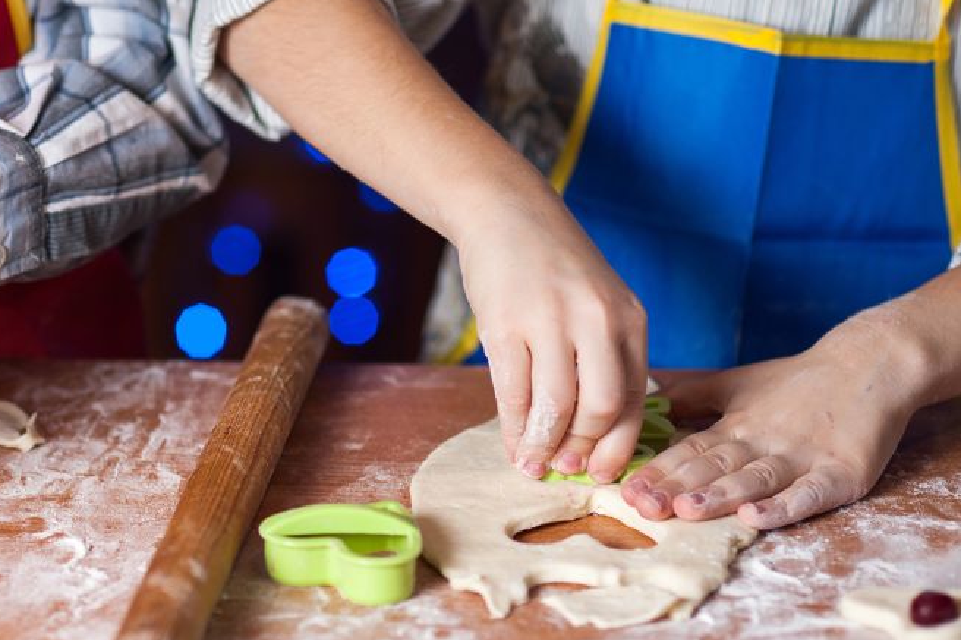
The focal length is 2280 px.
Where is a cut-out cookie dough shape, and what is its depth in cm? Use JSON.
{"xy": [517, 503], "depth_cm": 112.1}
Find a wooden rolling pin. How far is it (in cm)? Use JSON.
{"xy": [210, 523], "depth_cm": 103.5}
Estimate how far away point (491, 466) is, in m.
1.158
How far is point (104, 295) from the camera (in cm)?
147.9
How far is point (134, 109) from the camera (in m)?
1.319
